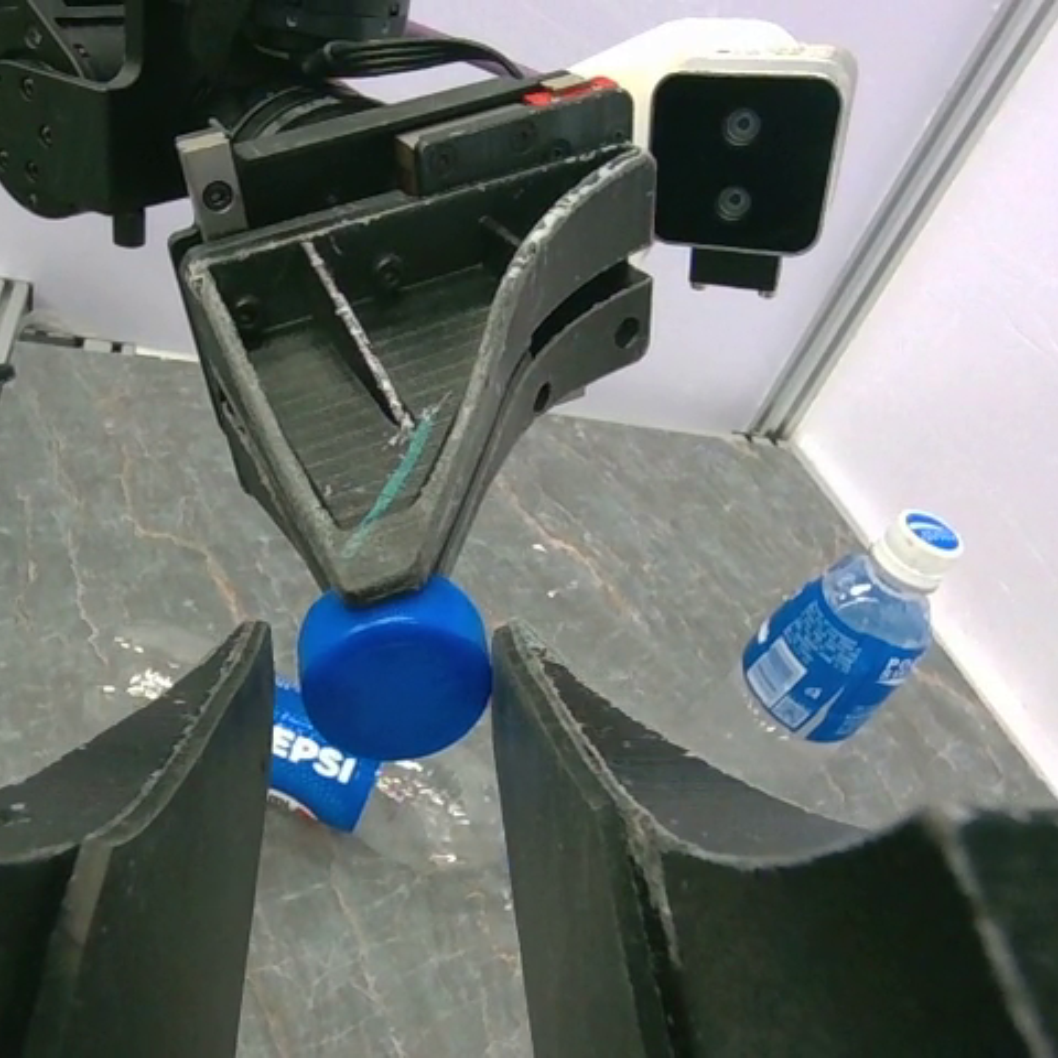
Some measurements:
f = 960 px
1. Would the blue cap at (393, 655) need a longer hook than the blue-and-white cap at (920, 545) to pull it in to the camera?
No
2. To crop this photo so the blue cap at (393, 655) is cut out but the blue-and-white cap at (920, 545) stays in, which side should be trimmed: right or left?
Left
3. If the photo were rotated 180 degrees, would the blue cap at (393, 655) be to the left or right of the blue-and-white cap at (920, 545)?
Right
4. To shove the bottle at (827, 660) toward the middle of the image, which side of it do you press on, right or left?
Right
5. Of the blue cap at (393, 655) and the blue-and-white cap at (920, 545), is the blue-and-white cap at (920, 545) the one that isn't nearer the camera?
Yes
